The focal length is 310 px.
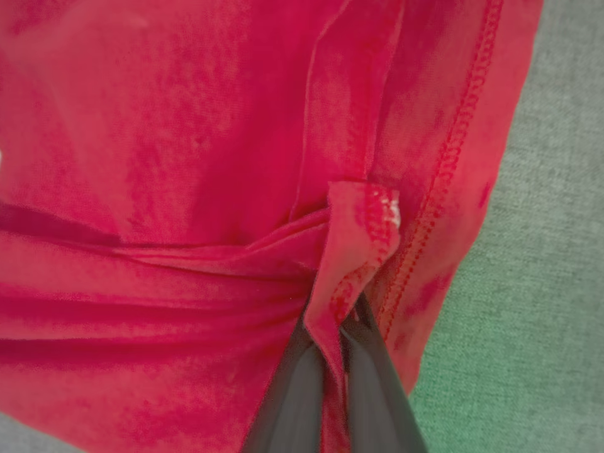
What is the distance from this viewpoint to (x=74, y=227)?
95 millimetres

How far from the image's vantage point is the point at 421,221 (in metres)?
0.081

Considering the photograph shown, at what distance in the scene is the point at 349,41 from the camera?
7.8 centimetres

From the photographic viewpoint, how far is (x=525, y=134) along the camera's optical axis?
0.285ft

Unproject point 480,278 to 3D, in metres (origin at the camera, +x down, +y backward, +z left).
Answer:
(0.016, -0.091, -0.055)

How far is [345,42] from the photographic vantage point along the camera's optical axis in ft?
0.255

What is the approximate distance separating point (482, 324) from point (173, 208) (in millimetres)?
99

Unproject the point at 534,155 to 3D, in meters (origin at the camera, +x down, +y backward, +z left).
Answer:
(-0.022, -0.087, -0.071)

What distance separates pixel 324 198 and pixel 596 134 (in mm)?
88

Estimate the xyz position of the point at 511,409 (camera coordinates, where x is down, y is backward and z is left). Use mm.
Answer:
(61, -94, -69)

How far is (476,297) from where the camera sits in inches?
3.61

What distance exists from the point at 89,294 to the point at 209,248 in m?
0.038

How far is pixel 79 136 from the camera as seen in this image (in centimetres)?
9.6

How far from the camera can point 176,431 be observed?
0.096 m

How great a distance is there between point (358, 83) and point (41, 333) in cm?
11.7

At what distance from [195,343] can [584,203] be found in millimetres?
125

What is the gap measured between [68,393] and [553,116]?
0.559 ft

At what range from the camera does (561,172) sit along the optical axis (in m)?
0.087
